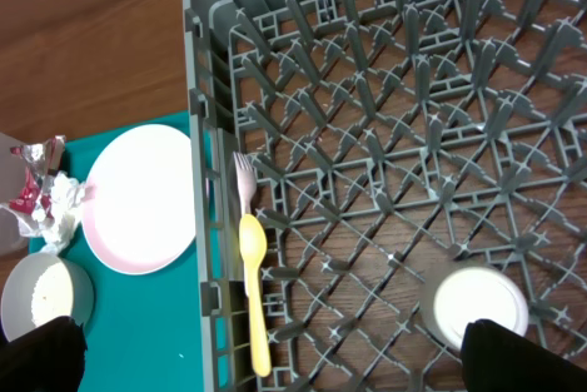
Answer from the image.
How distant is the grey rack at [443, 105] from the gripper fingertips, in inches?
Approximately 14.2 inches
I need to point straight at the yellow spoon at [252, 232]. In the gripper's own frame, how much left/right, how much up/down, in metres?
0.021 metres to the left; 0.132 metres down
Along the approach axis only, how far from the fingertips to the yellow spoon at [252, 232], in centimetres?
Approximately 27.6 centimetres
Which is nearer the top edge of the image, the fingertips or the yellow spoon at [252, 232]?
The yellow spoon at [252, 232]
